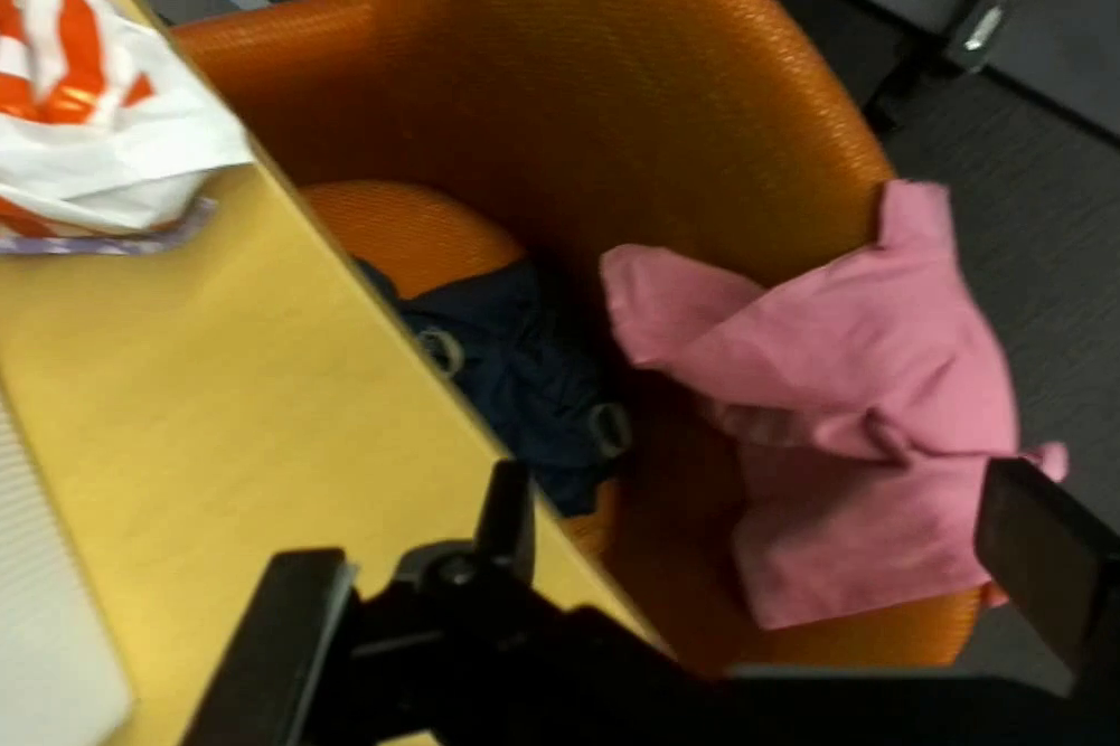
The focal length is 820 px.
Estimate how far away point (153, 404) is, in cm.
45.8
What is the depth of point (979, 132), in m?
1.163
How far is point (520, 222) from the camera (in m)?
0.700
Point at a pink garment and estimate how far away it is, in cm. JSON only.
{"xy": [841, 365], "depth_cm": 42.1}
